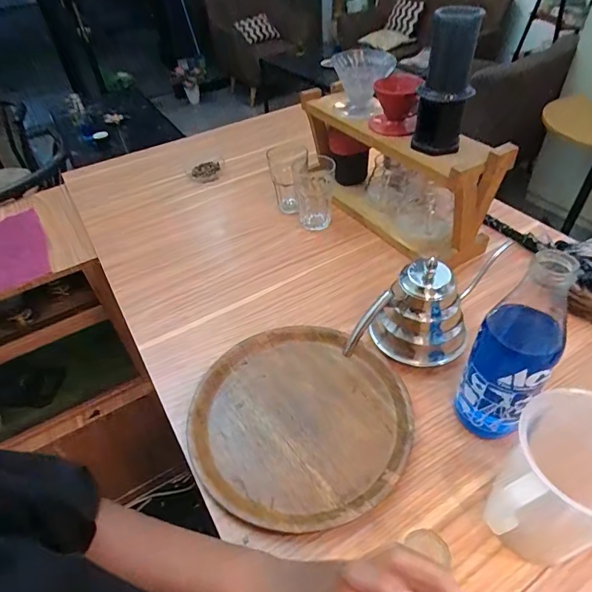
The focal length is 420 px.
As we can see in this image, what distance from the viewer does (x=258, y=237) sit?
2.942ft

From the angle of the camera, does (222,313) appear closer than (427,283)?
No

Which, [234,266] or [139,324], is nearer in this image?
[139,324]

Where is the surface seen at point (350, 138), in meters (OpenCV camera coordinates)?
(0.114, -0.331, 0.874)

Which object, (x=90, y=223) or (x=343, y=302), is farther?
(x=90, y=223)

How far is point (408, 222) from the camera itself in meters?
0.822

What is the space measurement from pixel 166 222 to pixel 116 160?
15.23 inches

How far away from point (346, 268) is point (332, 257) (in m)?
0.043

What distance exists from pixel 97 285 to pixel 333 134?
626 millimetres

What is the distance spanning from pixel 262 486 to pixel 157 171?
37.50 inches

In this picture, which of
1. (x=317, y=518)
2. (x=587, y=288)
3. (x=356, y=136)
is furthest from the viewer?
(x=356, y=136)

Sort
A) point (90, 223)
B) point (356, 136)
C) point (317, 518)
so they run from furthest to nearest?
point (90, 223) > point (356, 136) > point (317, 518)

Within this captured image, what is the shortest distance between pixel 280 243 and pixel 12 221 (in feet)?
2.519

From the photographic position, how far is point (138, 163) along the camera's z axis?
120.4 centimetres

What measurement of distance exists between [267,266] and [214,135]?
64.8 centimetres

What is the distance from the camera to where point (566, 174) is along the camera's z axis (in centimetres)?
196.3

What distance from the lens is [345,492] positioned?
495 millimetres

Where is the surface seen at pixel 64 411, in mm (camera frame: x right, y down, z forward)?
(-645, 321, 1166)

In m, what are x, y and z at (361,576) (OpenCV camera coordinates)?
(0.041, 0.174, 0.259)

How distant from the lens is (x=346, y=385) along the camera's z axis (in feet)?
1.971

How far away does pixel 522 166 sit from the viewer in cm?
222.6

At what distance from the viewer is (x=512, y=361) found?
43.9 centimetres

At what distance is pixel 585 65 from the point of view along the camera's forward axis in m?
1.787
